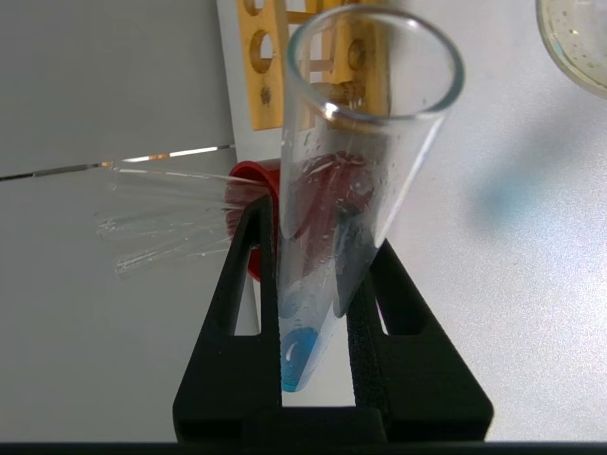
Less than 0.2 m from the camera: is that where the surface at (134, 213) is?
No
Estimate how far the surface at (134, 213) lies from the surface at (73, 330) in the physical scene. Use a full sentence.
The vector from the surface at (73, 330) to the surface at (134, 213) has a length of 0.13 m.
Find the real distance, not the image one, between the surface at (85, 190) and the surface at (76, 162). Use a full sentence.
The direct distance between the surface at (85, 190) and the surface at (76, 162) works out to 0.03 m.
